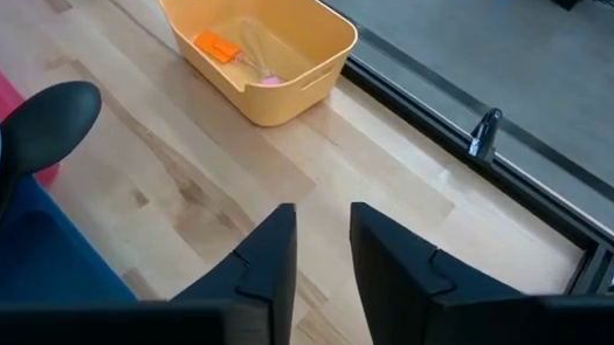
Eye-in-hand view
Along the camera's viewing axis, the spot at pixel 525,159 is 62.5 inches out.
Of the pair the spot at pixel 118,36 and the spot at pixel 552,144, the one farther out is the spot at pixel 552,144.
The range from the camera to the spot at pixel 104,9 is 19.4 inches.
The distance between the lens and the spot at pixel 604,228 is 14.8 inches.
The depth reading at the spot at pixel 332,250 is 13.9 inches.
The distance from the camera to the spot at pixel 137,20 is 19.3 inches.
